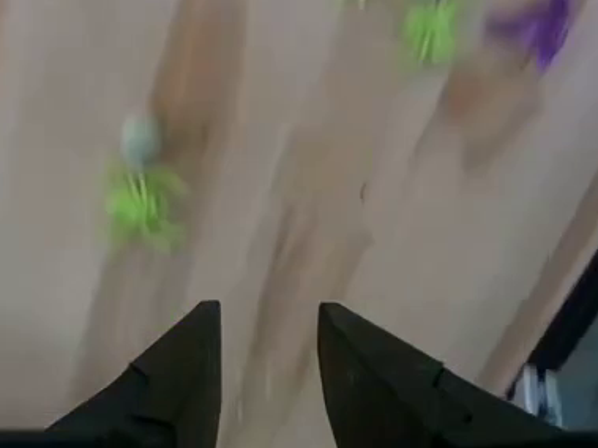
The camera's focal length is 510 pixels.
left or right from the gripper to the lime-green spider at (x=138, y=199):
left
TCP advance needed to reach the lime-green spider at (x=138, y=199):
2.4 inches
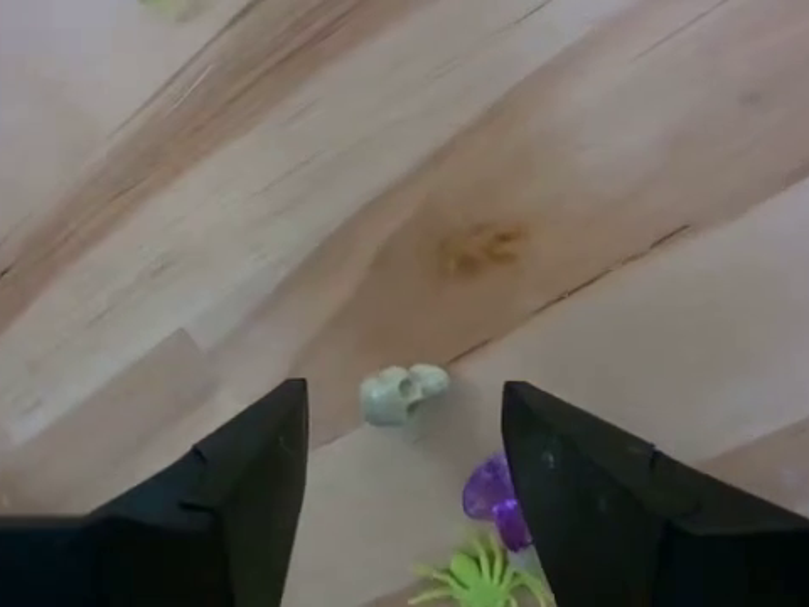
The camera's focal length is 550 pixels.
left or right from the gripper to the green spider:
right
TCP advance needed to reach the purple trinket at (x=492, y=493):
0.3 inches
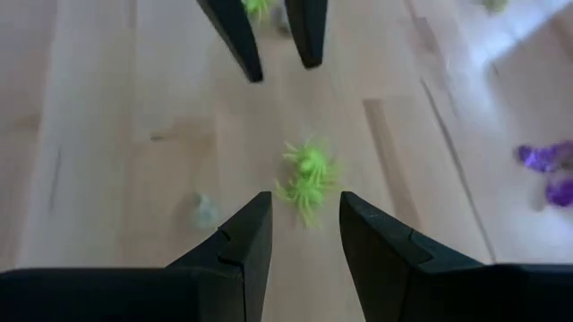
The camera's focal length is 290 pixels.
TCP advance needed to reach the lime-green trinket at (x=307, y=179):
1.5 inches
